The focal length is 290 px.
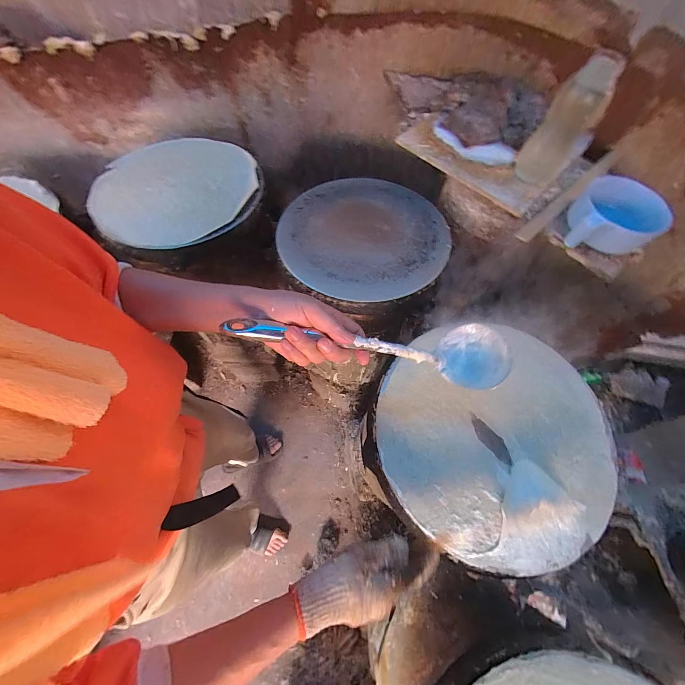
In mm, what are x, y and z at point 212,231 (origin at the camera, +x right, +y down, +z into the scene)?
(-275, -235, 609)

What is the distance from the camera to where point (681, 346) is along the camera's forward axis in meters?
1.17

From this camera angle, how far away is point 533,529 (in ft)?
1.32

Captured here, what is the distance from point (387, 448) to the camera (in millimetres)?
444

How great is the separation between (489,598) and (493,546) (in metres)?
0.19

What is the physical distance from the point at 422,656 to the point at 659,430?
132.9cm

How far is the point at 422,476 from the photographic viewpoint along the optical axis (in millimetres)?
427

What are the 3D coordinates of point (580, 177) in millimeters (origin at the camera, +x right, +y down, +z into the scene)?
(520, -360, 629)

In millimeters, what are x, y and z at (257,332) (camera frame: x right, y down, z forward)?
(-84, -10, 284)

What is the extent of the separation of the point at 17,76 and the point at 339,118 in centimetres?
80.9

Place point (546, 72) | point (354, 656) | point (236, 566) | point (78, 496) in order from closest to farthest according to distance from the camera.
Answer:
point (78, 496), point (546, 72), point (354, 656), point (236, 566)

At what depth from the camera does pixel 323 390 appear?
4.114 ft

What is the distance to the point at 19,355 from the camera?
0.482 ft

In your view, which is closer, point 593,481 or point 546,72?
point 593,481

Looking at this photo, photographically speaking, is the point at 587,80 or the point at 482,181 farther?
the point at 482,181

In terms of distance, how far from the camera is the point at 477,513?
409 mm

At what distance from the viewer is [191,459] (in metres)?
0.41

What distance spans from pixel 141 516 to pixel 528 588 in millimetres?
895

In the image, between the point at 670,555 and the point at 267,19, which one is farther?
the point at 267,19

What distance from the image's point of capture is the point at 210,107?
837mm

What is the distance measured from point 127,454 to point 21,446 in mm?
95

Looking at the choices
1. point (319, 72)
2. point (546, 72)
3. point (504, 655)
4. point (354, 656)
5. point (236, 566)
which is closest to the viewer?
point (504, 655)

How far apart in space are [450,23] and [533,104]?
0.941 ft
